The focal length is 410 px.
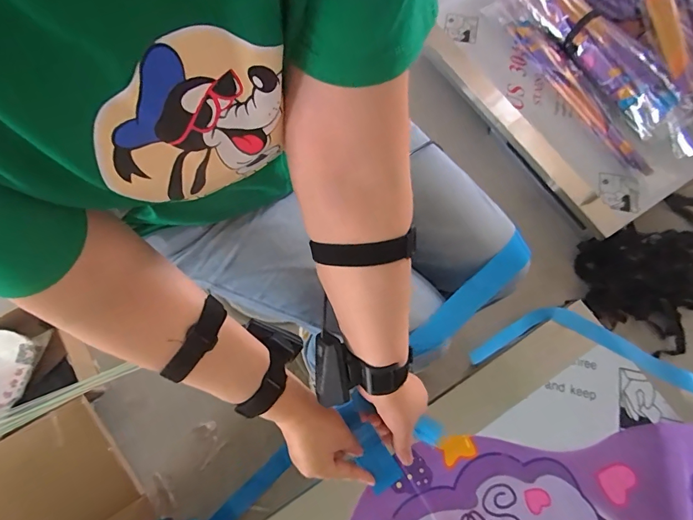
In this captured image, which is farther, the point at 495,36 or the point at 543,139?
the point at 495,36

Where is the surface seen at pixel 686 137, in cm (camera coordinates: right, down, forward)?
(78.5, -28.4, 93.6)

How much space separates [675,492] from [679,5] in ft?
3.40

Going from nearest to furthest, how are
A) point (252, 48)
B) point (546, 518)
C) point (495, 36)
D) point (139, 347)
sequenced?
point (252, 48) → point (139, 347) → point (546, 518) → point (495, 36)

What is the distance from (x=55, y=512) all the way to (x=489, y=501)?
36.06 inches

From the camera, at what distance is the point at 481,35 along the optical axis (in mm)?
1117

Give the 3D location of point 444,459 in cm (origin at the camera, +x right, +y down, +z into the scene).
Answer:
(11.9, 24.0, 49.3)

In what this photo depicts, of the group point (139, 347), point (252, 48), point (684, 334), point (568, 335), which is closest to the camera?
point (252, 48)

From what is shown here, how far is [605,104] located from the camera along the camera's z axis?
39.22 inches

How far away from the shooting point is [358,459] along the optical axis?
49.4cm

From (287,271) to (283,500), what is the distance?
601 mm

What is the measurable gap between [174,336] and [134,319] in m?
0.04

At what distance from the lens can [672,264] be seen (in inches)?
37.68

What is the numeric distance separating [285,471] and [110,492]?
403 millimetres

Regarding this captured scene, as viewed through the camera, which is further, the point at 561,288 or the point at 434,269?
the point at 561,288

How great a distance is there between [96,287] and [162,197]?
0.306 ft

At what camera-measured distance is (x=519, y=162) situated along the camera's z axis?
1.07 meters

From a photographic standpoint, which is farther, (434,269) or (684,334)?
(684,334)

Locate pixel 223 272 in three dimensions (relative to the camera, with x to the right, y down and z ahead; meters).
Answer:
(-0.145, 0.014, 0.488)

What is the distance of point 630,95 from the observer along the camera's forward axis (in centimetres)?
96.5

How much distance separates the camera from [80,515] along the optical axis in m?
0.88

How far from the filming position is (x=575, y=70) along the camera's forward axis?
1.02 metres

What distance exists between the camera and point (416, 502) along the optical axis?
0.48m
